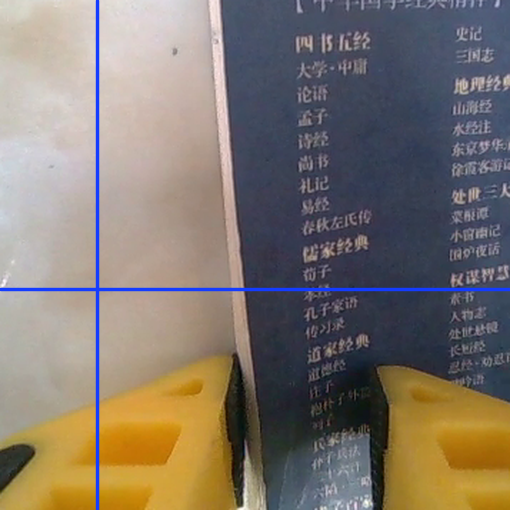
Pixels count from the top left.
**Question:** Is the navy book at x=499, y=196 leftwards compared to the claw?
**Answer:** No

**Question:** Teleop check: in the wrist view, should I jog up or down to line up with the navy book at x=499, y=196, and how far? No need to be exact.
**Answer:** 1 inch up

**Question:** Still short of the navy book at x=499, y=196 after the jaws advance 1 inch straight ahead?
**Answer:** No

